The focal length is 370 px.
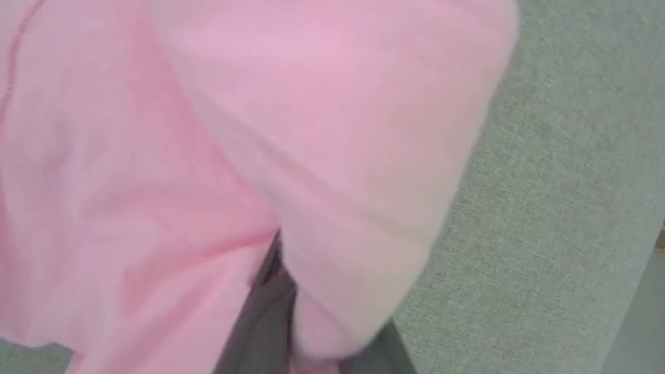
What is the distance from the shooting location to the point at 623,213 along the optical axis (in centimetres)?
23.5

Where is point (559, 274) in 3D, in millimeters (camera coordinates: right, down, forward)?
(135, 52, 221)

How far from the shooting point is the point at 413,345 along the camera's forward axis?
196 millimetres

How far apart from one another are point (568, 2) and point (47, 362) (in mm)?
323

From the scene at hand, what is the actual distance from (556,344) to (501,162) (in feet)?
0.398

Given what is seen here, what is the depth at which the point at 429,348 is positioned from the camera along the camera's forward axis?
0.653 feet

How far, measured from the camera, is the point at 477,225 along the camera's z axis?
7.99 inches

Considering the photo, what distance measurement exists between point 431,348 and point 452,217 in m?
0.073

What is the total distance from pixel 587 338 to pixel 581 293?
3.2cm

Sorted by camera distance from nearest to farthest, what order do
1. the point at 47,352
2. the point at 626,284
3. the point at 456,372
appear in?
1. the point at 47,352
2. the point at 456,372
3. the point at 626,284

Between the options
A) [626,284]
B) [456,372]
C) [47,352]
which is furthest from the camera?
[626,284]

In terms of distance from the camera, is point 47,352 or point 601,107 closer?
point 47,352

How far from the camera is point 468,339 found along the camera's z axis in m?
0.205

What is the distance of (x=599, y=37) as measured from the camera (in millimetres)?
221

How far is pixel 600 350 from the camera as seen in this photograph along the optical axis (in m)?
0.235

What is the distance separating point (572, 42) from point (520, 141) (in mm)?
66

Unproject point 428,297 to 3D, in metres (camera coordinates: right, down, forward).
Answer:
(0.052, 0.060, 0.198)

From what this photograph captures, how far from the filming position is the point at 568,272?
0.223m

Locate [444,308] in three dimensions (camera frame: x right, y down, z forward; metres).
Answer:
(0.061, 0.067, 0.201)

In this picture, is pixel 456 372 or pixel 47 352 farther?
pixel 456 372

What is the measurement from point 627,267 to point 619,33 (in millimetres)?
145

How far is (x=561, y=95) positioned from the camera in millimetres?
214
